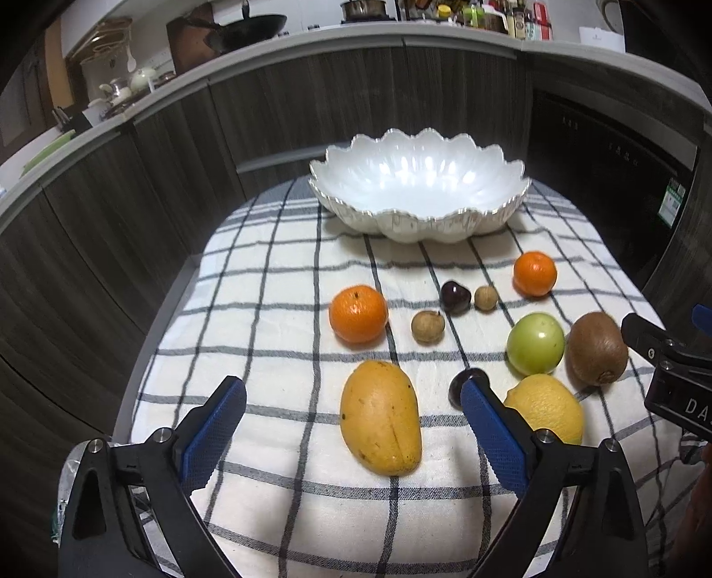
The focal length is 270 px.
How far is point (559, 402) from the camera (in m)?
0.114
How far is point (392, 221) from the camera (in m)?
0.239
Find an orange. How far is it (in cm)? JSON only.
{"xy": [358, 314], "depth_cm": 20.4}
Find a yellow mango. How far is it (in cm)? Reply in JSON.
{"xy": [381, 416], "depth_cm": 14.7}
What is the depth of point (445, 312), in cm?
23.4
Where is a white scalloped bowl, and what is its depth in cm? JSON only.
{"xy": [418, 218], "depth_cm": 23.0}
